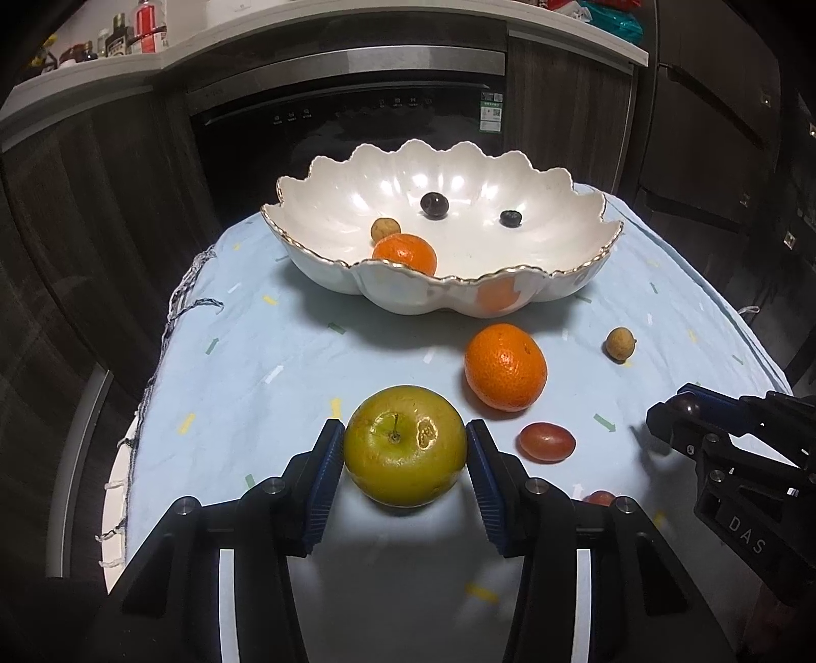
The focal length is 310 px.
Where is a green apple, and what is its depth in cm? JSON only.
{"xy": [406, 444], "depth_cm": 10.0}
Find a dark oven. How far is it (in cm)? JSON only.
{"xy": [347, 118], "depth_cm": 43.1}
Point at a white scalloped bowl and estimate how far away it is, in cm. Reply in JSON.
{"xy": [556, 283], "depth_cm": 15.6}
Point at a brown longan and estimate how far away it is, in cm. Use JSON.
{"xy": [620, 345], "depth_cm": 16.9}
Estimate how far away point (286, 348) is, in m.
0.192
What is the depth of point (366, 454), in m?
0.099
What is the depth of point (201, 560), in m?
0.050
